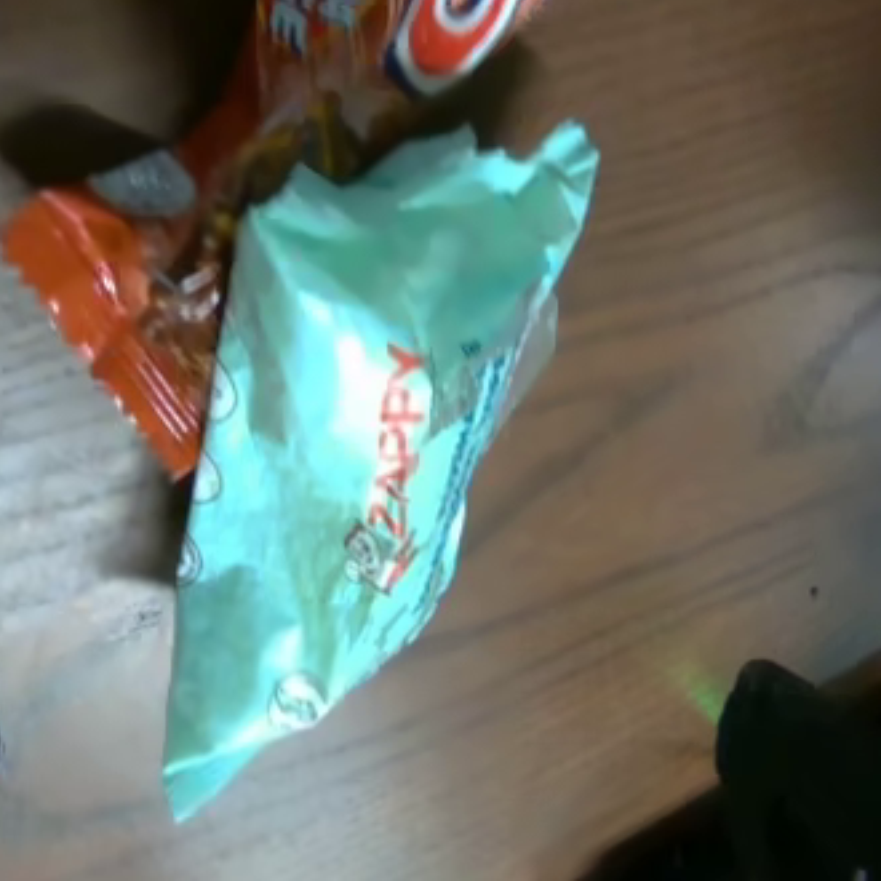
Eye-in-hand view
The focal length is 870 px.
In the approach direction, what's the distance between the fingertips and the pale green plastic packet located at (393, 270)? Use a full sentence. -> Along the gripper's pointing direction, the pale green plastic packet located at (393, 270) lies ahead of the fingertips by 1.8 inches.
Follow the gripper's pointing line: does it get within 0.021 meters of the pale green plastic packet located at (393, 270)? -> No.
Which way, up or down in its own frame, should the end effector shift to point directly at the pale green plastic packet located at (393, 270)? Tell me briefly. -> It's up.
